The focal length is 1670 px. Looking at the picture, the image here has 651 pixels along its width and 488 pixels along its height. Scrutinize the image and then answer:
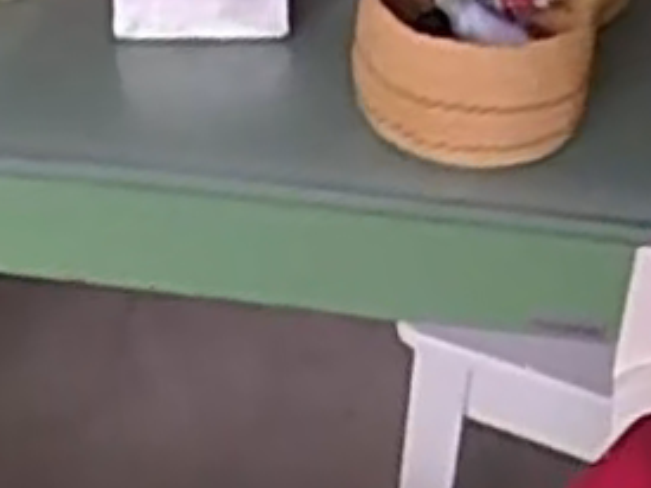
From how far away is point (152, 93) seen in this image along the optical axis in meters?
0.851

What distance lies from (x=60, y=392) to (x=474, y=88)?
939mm

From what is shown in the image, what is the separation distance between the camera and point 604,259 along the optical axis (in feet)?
2.602

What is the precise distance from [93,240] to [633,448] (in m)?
0.447

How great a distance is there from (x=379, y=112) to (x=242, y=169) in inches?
2.79

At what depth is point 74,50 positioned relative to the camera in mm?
857

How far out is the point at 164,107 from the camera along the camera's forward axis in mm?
845

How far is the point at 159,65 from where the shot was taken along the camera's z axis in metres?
0.858

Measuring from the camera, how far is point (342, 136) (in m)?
0.814

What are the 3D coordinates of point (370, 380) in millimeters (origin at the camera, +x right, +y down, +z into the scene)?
(44, 133, 1628)

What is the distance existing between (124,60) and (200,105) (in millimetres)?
49

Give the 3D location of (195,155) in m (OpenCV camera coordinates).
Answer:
(-0.062, -0.043, 0.804)

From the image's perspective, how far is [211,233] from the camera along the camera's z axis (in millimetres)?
820

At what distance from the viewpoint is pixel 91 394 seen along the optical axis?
1607 mm

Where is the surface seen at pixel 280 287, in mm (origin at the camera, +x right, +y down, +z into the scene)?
(-22, 22, 841)

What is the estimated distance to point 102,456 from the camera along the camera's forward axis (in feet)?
5.232
